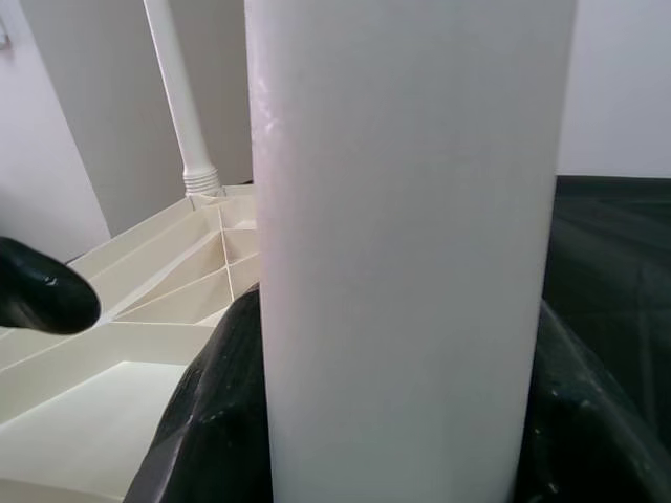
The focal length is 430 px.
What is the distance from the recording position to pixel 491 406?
0.054m

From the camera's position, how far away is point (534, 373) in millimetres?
58

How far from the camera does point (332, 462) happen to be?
5.5cm

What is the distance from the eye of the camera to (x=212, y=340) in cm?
6.8

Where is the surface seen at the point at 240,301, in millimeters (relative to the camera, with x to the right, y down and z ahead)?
(-16, 9, 71)

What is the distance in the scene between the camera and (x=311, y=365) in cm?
5.3

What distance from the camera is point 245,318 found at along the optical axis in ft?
0.222

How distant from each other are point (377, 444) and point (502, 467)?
18mm

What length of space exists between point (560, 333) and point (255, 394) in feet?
0.149

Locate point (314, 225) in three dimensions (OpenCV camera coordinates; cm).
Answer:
(-0.3, -0.3, 5.3)

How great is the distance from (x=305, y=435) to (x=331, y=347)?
13mm

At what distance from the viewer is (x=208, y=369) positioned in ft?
0.201

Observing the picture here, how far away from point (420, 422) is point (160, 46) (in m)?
0.607

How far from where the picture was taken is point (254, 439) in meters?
0.058

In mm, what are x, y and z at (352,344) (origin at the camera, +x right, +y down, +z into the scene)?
(2, 12, 52)

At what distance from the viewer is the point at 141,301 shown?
1.169 ft

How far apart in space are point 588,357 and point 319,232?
0.140 feet
